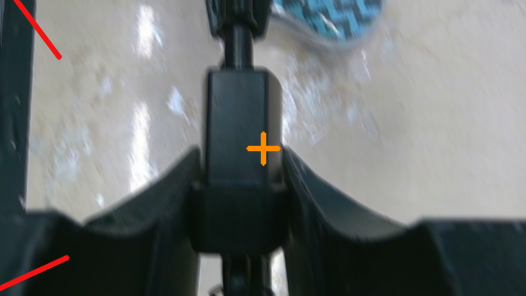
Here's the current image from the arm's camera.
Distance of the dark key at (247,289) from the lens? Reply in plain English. The z-distance from the camera to the dark key at (247,289) is 10.2 centimeters.
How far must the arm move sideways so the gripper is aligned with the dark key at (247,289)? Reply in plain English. The sideways correction needed to align the end effector with the dark key at (247,289) is 0.2 centimeters right.
